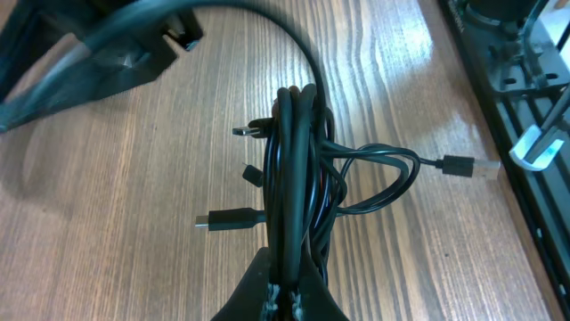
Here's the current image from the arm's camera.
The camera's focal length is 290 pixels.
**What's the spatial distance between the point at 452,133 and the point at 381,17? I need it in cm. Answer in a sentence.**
distance from the point at 452,133 to the point at 381,17 is roughly 16.0 centimetres

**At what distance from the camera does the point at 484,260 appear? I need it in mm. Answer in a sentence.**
The estimated depth of the point at 484,260 from the camera is 229 millimetres.

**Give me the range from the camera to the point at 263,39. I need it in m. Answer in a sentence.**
Measured from the camera, the point at 263,39 is 0.334 metres away.

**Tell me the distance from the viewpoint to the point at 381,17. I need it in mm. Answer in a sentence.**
The point at 381,17 sits 332 millimetres from the camera.

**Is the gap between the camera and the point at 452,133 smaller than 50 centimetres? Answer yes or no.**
yes

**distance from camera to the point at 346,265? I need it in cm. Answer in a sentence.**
The distance from the camera to the point at 346,265 is 23.7 centimetres.

